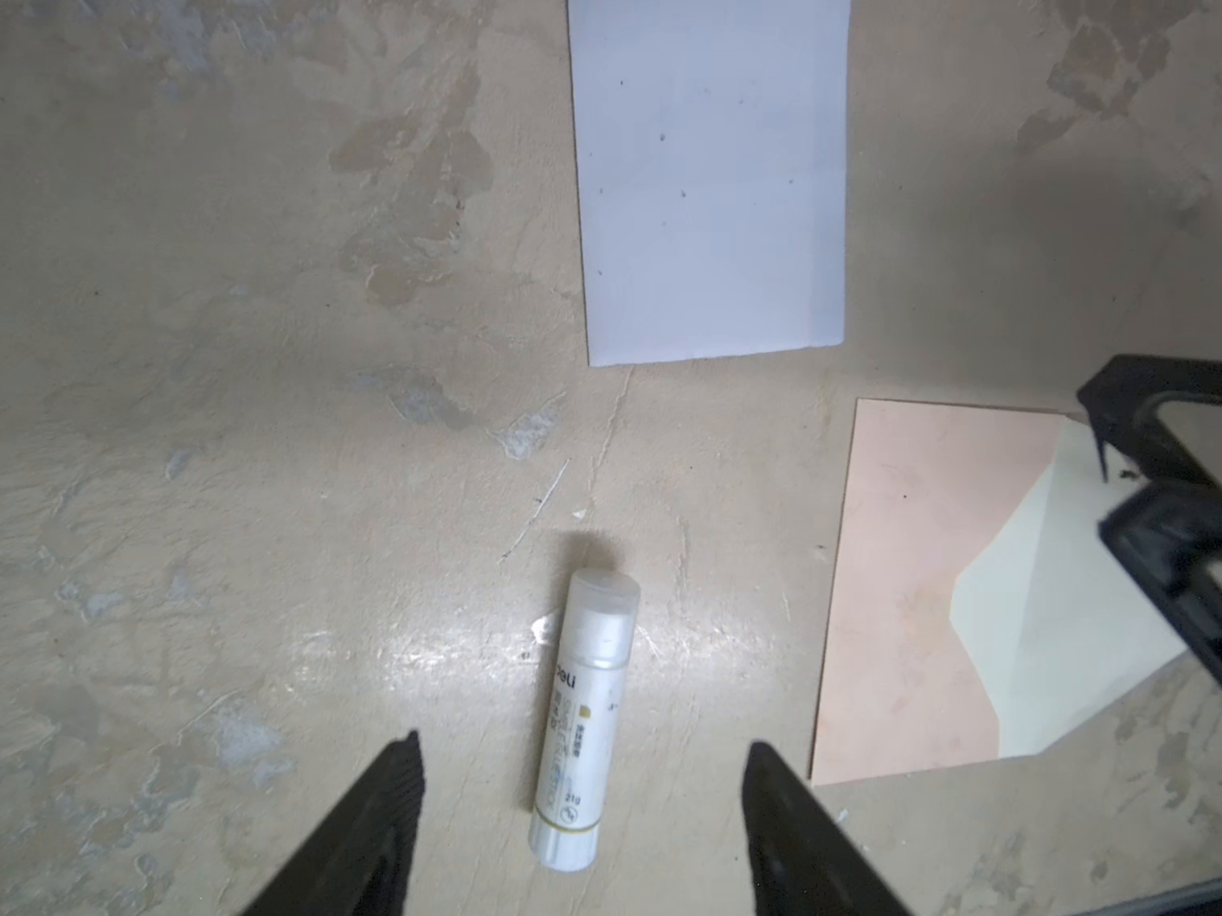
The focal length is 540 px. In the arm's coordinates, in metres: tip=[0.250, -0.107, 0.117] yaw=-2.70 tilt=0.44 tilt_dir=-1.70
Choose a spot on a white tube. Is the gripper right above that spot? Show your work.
White tube: pixel (605, 594)
Going straight down, the gripper lands at: (498, 586)
Offset right in the picture ~ 0.034 m
Offset up in the picture ~ 0.000 m
Picture right, in the arm's axes = (cos(yaw), sin(yaw)) = (cos(-2.70), sin(-2.70)) = (-0.904, -0.427)
Picture up, in the arm's axes = (-sin(yaw), cos(yaw)) = (0.427, -0.904)
Move = offset right * picture right + offset up * picture up = 0.034 * (-0.904, -0.427) + 0.000 * (0.427, -0.904) = (-0.031, -0.015) m
Target = tip + move = (0.250, -0.107) + (-0.031, -0.015) = (0.219, -0.122) m
Distance to move = sqrt((-0.031)**2 + (-0.015)**2) = 0.034 m
Lined up (within 0.02 m)? 0.034 >= 0.02, so no
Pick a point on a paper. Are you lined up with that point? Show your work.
Paper: pixel (707, 85)
Going straight down, the gripper lands at: (498, 586)
Offset right in the picture ~ 0.068 m
Offset up in the picture ~ 0.159 m
Picture right, in the arm's axes = (cos(yaw), sin(yaw)) = (cos(-2.70), sin(-2.70)) = (-0.904, -0.427)
Picture up, in the arm's axes = (-sin(yaw), cos(yaw)) = (0.427, -0.904)
Move = offset right * picture right + offset up * picture up = 0.068 * (-0.904, -0.427) + 0.159 * (0.427, -0.904) = (0.006, -0.173) m
Target = tip + move = (0.250, -0.107) + (0.006, -0.173) = (0.256, -0.280) m
Distance to move = sqrt(0.006**2 + (-0.173)**2) = 0.173 m
Lined up (within 0.02 m)? 0.173 >= 0.02, so no
